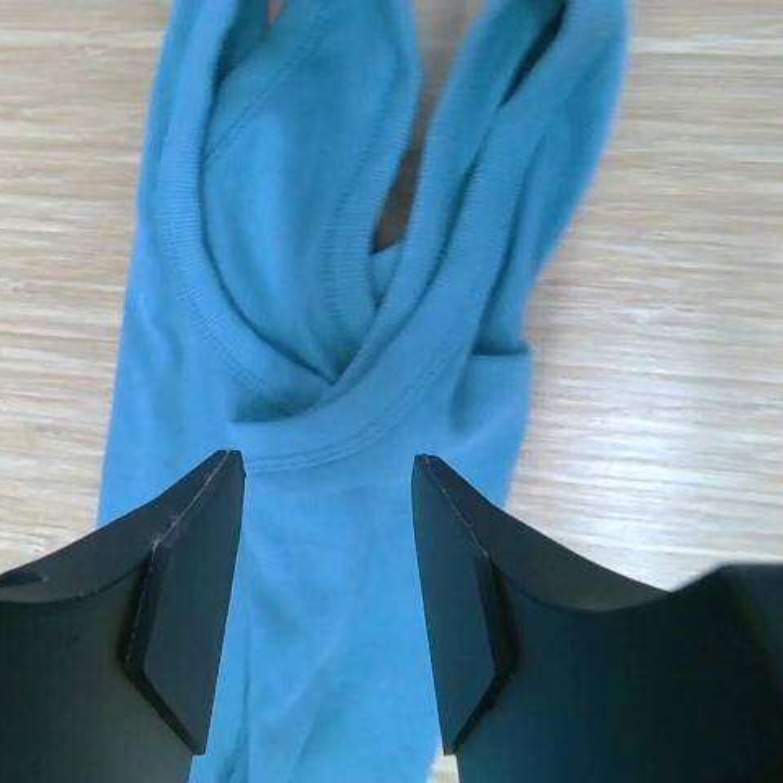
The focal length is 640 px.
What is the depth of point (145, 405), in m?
0.259
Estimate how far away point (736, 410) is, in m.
0.228
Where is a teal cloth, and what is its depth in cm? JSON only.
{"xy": [294, 346], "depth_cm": 23.8}
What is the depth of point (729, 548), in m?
0.237
